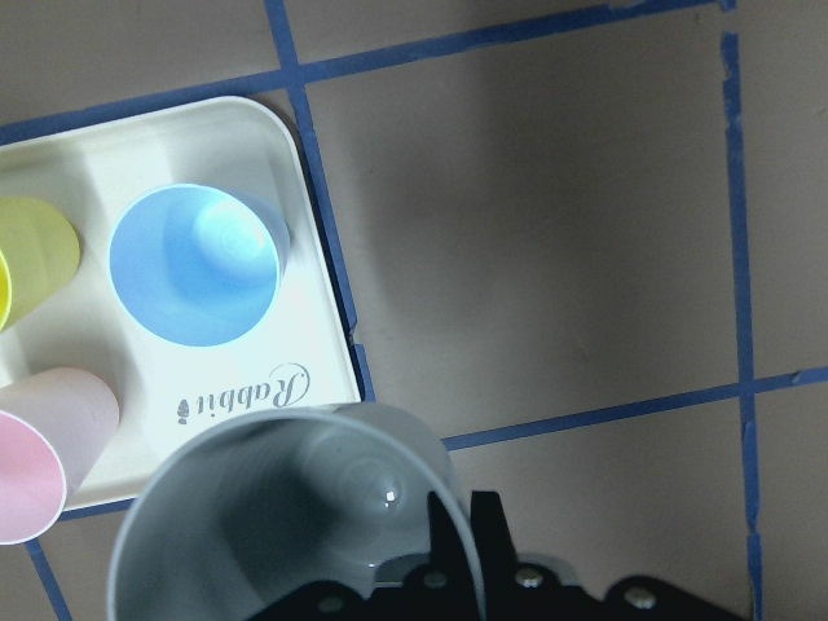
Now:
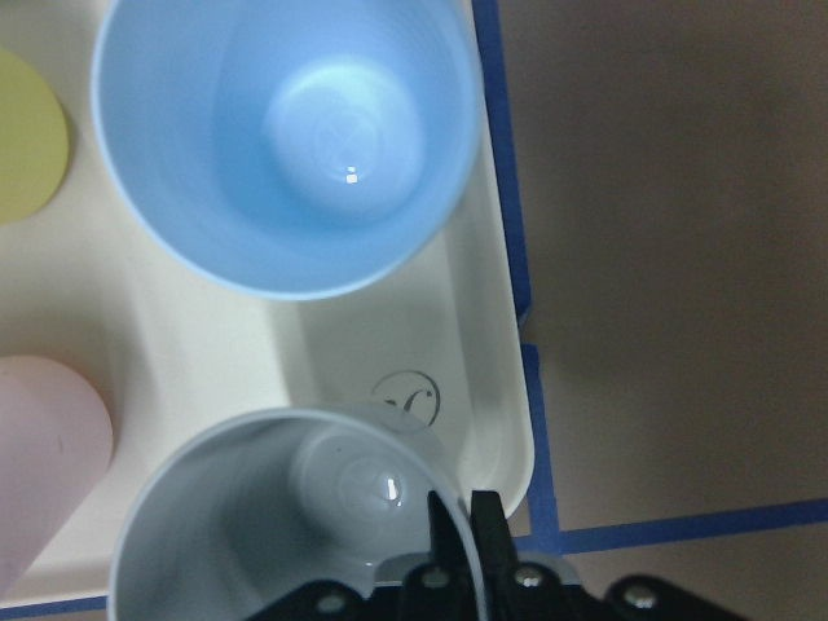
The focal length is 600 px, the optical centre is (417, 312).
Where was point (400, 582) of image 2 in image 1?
on the gripper
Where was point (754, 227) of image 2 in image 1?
[578, 255]
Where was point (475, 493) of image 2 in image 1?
on the gripper
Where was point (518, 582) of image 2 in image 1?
on the gripper
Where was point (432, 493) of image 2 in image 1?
on the gripper
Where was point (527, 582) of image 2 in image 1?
on the gripper
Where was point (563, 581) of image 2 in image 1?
on the gripper
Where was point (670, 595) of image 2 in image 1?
on the gripper
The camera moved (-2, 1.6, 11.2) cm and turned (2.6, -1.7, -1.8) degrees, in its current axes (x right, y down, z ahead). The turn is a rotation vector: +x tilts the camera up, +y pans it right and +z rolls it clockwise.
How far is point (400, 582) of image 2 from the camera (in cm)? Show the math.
Match in image 1: it moves with the camera, so can't triangulate
Estimated depth ~ 12.1 cm
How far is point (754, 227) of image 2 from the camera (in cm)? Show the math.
Match in image 1: (578, 255)
Lens distortion: small
With the camera's turn undone = (578, 255) rotated by (-2.6, 1.7, 1.8) degrees = (598, 287)
Shift in x = 598 - 754 = -156 px
Pixels from centre = 598 - 417 = 181 px
Depth = (focal length * move right - pixels from centre * move ahead) / shift = (600 * (-2) - 181 * 11.2) / (-156) = (-1200 - 2027.2) / (-156) = -3227.2 / (-156) = 20.7 cm
